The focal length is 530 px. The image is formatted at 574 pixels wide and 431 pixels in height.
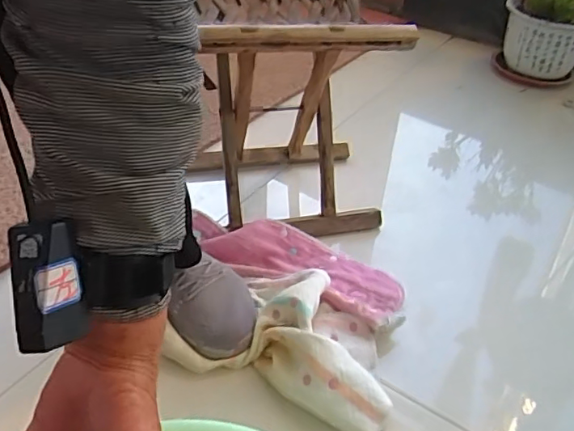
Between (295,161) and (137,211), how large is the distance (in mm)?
671

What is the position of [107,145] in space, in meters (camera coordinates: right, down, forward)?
(-0.102, -0.041, 0.313)

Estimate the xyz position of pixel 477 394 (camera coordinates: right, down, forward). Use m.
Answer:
(0.749, 0.698, 2.095)

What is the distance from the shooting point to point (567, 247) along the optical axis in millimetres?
1778

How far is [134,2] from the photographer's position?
0.283 meters

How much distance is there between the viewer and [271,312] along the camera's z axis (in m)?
0.657

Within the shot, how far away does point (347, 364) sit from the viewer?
60.5 cm

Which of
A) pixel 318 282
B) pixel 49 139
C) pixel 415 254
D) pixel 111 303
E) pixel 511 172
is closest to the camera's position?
pixel 49 139

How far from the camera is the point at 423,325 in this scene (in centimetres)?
195.7

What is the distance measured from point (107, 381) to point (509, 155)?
1288 millimetres

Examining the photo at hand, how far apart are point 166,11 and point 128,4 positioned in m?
0.020

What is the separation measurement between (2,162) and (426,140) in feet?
4.035

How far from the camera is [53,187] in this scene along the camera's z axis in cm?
31.5

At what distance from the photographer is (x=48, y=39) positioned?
0.970ft

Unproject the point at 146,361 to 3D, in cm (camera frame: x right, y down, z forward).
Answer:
(-8.9, 9.3, 36.0)

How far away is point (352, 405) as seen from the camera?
585mm

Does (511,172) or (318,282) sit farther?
(511,172)

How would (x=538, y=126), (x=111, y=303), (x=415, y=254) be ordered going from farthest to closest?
(x=415, y=254), (x=538, y=126), (x=111, y=303)

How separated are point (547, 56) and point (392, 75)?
367mm

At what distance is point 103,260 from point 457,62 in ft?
4.216

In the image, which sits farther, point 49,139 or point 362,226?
point 362,226

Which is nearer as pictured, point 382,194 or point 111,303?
point 111,303

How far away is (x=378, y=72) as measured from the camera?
1275 millimetres
